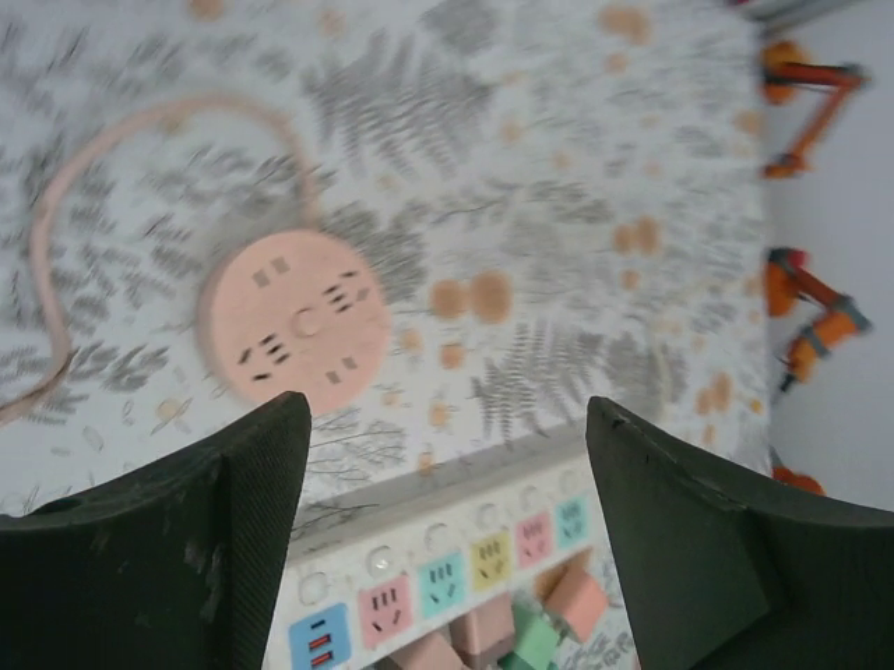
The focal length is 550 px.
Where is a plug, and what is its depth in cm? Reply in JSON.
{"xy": [482, 634], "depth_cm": 37.3}
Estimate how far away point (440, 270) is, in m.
0.386
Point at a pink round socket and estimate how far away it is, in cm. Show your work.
Position in the image: (294, 313)
Opposite edges: (202, 299), (388, 338)
Size in the image = sqrt((388 - 202)^2 + (338 - 299)^2) = 190 px
Real size: about 10.4 cm
Depth = focal length * real size / size in the image = 550 * 10.4 / 190 = 30.1 cm
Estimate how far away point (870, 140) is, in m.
0.649
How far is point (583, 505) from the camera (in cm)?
43.0
